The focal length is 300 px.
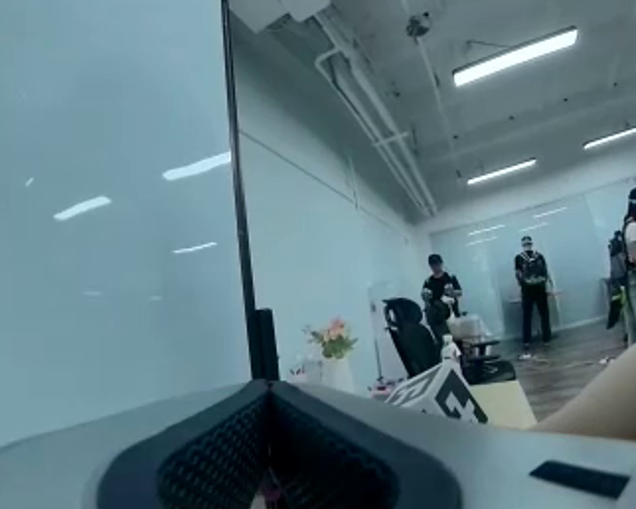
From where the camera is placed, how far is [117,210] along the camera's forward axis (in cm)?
19.1

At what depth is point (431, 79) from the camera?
7.853 feet

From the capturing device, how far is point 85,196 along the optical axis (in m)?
0.167

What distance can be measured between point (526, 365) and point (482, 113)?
3.461m

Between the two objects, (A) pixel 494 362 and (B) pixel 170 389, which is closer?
(B) pixel 170 389

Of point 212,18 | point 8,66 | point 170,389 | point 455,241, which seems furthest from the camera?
point 455,241

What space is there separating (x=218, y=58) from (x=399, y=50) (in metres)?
3.116

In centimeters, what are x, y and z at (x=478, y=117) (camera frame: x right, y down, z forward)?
(246.1, -199.1, 408.3)

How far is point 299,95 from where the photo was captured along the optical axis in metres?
2.352

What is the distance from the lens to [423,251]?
5.313 metres

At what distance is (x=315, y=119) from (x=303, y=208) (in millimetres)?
1046

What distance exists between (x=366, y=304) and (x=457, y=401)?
2.467 meters

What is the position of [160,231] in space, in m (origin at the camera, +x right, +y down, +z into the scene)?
(-0.132, -0.019, 0.230)

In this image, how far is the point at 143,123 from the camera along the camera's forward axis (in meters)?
0.224

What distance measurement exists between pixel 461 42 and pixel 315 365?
340.9 centimetres

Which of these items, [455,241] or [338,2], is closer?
[338,2]

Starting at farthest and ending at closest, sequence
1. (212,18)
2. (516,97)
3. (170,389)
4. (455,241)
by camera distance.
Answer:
1. (455,241)
2. (516,97)
3. (212,18)
4. (170,389)

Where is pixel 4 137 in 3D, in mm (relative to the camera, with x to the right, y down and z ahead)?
(-184, -70, 112)

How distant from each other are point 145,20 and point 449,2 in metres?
3.149

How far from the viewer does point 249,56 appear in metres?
1.784

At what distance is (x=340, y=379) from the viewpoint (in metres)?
1.037

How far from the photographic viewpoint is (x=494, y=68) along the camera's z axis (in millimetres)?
2172

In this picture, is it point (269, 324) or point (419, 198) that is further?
point (419, 198)
